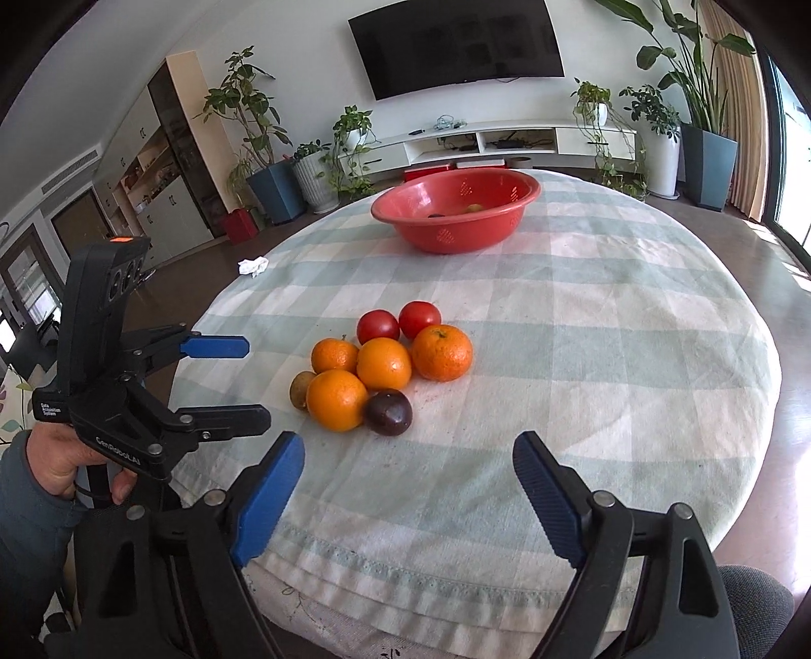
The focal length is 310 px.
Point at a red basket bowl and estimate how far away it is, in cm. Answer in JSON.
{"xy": [487, 233], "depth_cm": 28.3}
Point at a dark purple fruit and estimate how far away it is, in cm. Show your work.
Position in the image: (389, 412)
Opposite edges: (363, 413), (412, 413)
Apparent size = 412 - 363 = 49 px
Physical size ≈ 2.9 cm
Distance = focal length × physical size / apparent size = 310 × 2.9 / 49 = 18.3 cm
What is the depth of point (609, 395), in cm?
16.0
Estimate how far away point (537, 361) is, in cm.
19.6
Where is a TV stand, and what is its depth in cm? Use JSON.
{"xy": [507, 140], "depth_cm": 168.2}
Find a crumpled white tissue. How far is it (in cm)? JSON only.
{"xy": [254, 266], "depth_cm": 42.2}
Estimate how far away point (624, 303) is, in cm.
20.6
